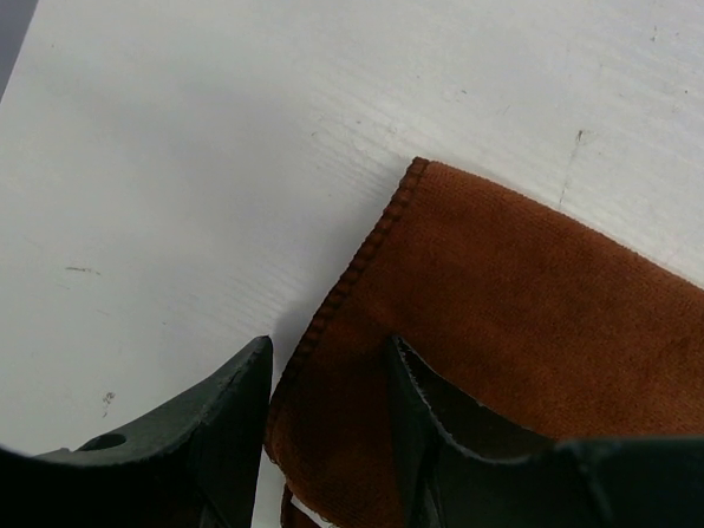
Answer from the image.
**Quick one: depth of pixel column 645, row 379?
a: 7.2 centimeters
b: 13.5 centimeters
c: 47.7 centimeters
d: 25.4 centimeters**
b: 13.5 centimeters

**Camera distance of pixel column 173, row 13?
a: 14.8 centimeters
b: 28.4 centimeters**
a: 14.8 centimeters

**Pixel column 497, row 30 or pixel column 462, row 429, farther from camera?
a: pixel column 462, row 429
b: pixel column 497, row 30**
b: pixel column 497, row 30

